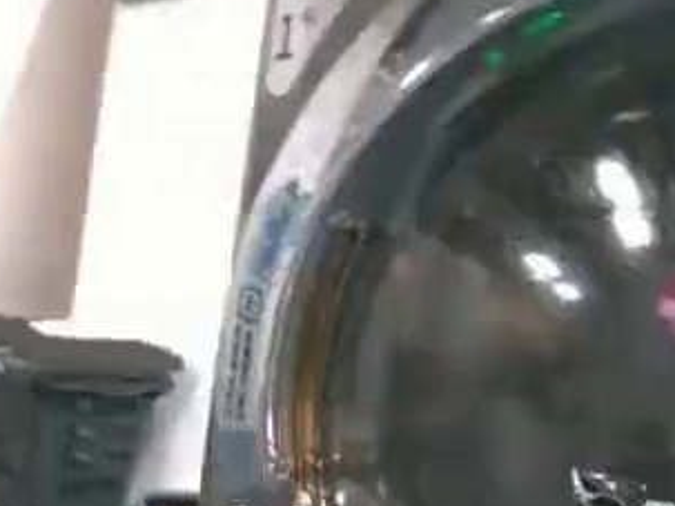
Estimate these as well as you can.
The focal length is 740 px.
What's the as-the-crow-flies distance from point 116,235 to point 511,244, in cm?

About 188.5 cm apart.

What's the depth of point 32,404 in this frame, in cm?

Somewhere near 150.8 cm.

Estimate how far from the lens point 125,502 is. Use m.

Roughly 1.629 m from the viewpoint.

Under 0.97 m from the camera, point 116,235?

No

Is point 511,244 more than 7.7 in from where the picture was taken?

Yes

